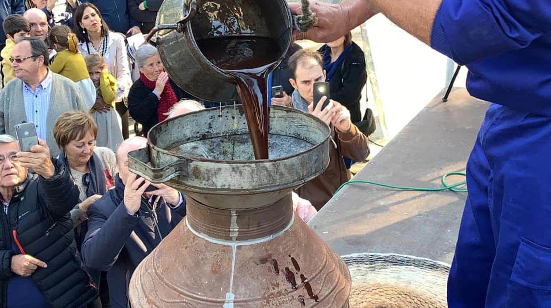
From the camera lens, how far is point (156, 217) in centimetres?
295

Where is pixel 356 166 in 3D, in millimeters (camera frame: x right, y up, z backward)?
(972, -150, -6680)

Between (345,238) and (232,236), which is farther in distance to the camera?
(345,238)

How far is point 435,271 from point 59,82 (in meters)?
3.58

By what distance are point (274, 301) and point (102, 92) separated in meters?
4.24

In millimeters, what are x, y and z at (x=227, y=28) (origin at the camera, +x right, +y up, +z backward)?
(-170, 445, -1989)

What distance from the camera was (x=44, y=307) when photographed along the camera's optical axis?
322 cm

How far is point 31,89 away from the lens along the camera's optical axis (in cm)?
472

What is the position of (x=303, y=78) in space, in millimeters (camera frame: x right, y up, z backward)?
(212, 562, -4176)

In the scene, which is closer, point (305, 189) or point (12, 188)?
point (12, 188)

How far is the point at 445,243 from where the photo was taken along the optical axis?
10.0 feet

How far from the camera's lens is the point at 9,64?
5551mm

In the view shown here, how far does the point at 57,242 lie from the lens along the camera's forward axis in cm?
325

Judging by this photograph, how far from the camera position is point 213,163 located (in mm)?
1521

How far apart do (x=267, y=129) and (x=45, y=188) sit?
1.81 m

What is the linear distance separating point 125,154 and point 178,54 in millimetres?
1323

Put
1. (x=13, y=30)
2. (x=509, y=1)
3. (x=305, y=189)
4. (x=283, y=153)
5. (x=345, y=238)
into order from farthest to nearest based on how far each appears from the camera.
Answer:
(x=13, y=30)
(x=305, y=189)
(x=345, y=238)
(x=283, y=153)
(x=509, y=1)

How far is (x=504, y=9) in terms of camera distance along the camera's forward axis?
4.49 ft

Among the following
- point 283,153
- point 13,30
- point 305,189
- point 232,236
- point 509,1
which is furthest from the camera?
point 13,30

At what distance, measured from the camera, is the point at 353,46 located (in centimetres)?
500

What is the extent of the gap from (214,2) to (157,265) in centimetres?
92

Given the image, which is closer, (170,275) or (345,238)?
(170,275)

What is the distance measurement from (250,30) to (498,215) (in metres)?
1.05
